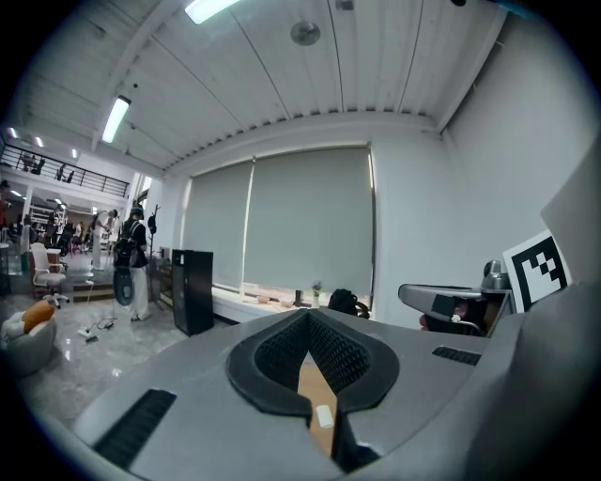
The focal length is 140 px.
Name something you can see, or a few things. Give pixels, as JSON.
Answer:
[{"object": "small white scrap", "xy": [323, 415]}]

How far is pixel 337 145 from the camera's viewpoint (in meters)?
1.659

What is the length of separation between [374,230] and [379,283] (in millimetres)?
584

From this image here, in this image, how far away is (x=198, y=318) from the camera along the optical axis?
134.7 centimetres

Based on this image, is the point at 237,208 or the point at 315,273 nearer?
the point at 315,273

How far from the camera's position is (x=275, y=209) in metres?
1.848

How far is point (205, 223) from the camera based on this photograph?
2200 mm

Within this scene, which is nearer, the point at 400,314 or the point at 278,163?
the point at 400,314

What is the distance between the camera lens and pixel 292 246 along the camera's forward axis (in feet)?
5.731

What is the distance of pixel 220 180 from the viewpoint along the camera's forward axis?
7.177 feet

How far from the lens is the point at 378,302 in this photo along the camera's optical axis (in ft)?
4.177

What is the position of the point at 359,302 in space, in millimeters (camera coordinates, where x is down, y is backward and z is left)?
(688, -1390, -583)

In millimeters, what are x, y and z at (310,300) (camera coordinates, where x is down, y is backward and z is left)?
(796, -1752, -75)

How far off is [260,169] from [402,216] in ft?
6.505

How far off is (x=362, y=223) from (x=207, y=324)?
2309mm

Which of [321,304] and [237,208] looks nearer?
[321,304]

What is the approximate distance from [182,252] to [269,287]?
3.791 feet

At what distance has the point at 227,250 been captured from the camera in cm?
201.6
